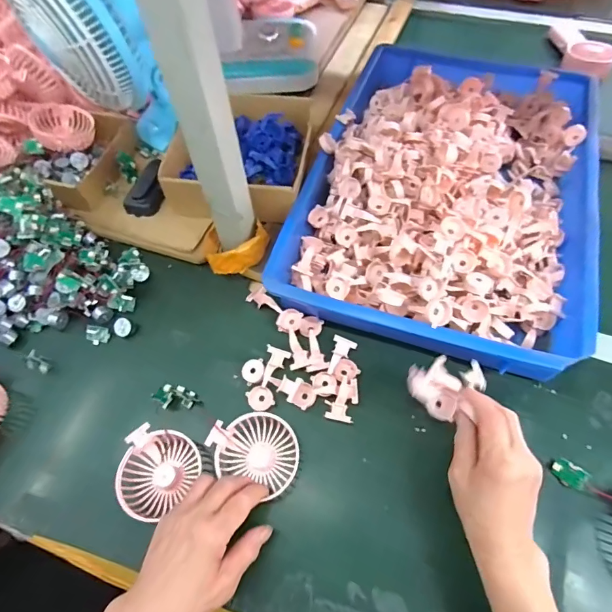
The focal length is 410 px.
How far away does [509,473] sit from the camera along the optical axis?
0.337 m

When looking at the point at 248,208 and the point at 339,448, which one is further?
the point at 248,208

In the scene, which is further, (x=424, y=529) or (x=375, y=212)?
(x=375, y=212)

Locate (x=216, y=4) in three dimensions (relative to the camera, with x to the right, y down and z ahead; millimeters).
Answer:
(-147, -497, 669)

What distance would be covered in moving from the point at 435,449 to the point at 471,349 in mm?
118

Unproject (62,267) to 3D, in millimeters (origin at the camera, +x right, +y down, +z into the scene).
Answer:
(-330, -53, 549)

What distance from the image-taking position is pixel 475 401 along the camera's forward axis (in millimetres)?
393

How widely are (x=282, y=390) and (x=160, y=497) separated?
17.2 cm

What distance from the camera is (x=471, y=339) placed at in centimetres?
45.7

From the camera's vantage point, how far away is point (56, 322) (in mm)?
542

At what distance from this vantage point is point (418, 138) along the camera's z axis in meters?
0.566

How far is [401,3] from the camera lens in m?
0.911

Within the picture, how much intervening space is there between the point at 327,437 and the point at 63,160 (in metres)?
0.571

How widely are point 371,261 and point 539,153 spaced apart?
34.3 centimetres

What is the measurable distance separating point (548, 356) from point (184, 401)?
40.9 centimetres

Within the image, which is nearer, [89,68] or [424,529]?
[424,529]

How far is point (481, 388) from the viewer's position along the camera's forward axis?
1.452ft

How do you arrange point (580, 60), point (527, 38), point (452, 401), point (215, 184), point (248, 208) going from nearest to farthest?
point (452, 401), point (215, 184), point (248, 208), point (580, 60), point (527, 38)

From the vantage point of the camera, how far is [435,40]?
34.36 inches

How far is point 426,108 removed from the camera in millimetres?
612

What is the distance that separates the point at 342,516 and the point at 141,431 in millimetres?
244

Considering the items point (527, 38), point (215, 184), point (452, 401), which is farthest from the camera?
point (527, 38)

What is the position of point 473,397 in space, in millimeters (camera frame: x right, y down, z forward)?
(165, 90, 398)
